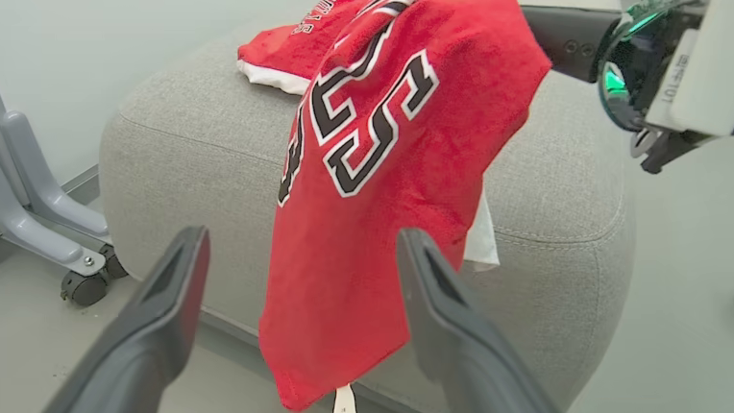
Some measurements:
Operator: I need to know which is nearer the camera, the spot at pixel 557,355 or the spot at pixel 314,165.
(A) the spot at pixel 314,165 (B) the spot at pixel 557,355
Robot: A
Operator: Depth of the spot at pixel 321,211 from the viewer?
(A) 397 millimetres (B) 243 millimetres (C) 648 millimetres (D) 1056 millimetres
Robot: B
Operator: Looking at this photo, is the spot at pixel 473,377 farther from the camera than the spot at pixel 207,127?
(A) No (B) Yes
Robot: A
